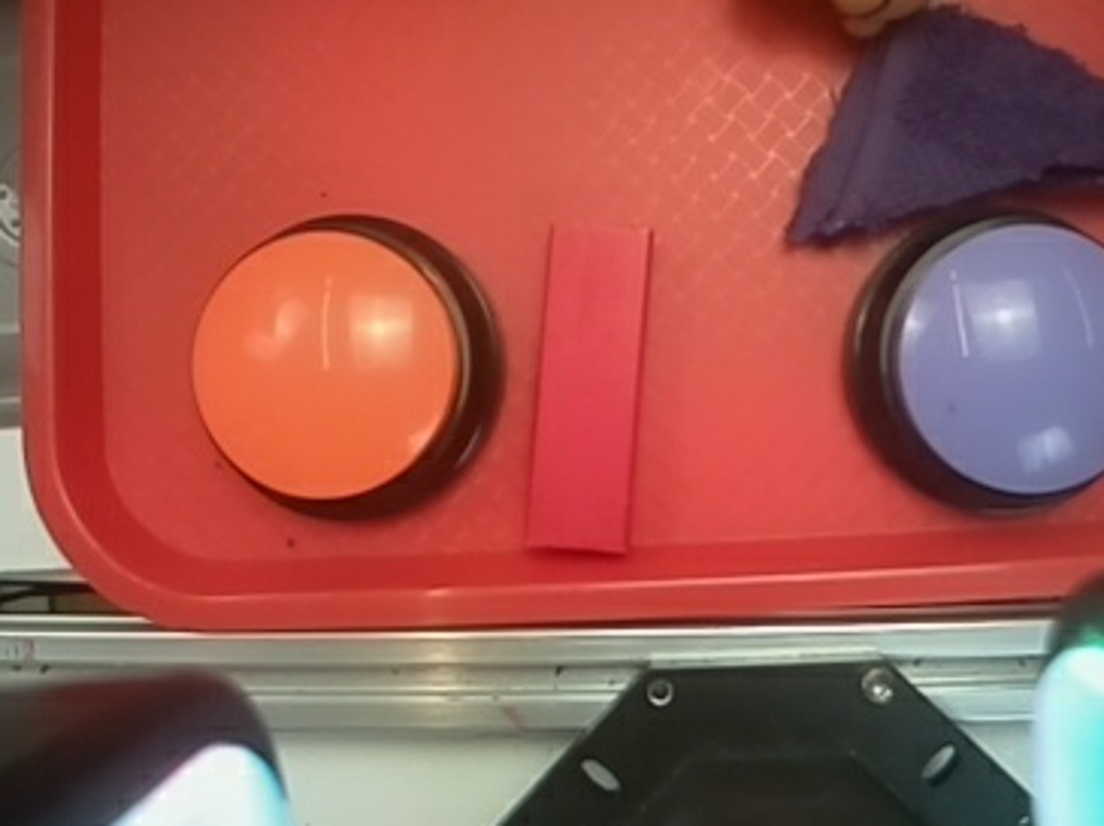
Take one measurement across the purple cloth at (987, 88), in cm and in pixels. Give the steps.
Physical size ≈ 5.1 cm
Edges: (975, 16), (1005, 189)
Apparent size = √((1005 - 975)² + (189 - 16)²) = 176 px
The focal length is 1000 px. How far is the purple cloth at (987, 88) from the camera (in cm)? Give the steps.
Distance from the camera = focal length × physical size / apparent size = 1000 × 5.1 / 176 = 29.0 cm
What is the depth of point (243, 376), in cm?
25.7
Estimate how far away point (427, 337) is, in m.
0.261
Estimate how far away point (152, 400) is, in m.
0.290
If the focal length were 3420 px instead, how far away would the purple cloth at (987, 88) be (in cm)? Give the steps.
Distance from the camera = focal length × physical size / apparent size = 3420 × 5.1 / 176 = 99.1 cm
